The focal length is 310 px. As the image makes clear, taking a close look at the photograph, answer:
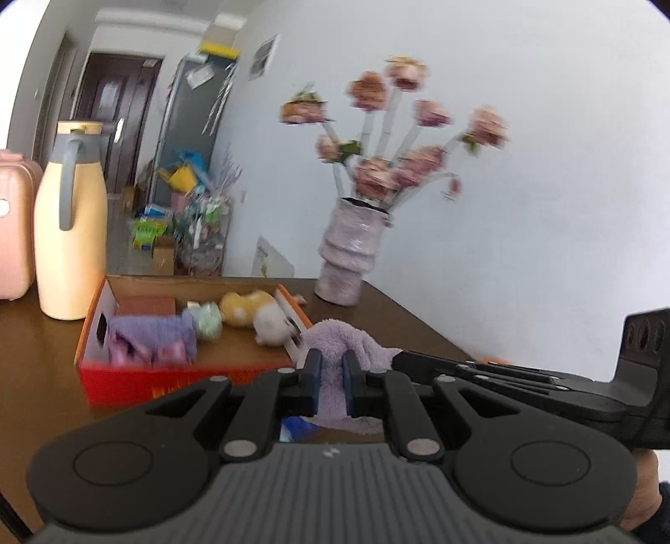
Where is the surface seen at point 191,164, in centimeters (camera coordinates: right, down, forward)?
(-114.7, -94.5, 222.6)

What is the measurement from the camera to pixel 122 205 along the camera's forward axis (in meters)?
3.114

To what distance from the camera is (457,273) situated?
72.1cm

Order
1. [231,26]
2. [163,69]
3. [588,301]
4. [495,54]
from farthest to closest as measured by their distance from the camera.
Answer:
[163,69]
[231,26]
[495,54]
[588,301]

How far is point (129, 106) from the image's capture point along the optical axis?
310.8 centimetres

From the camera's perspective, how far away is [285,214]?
145.1cm

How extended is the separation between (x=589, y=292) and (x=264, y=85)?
2081 millimetres

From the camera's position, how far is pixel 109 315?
1.275 ft

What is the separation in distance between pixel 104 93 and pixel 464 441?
192.71 inches

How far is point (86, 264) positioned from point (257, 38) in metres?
2.631

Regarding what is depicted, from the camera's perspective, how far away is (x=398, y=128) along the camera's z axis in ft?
2.856

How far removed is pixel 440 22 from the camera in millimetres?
693

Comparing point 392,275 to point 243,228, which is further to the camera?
point 243,228

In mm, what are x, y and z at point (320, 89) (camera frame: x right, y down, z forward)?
(-61, -865, 1229)

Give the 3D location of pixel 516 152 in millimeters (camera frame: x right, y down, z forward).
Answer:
(413, -290, 579)

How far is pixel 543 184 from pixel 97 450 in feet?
2.417

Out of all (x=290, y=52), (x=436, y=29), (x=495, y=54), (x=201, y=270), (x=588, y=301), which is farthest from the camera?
(x=201, y=270)

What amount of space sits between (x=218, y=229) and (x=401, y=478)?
2208 mm

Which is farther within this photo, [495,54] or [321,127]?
[321,127]

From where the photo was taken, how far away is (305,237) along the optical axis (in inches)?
51.36

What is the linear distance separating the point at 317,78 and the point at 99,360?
4.712 ft

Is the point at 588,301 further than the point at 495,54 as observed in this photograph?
No

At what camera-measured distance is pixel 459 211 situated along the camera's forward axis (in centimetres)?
71.4
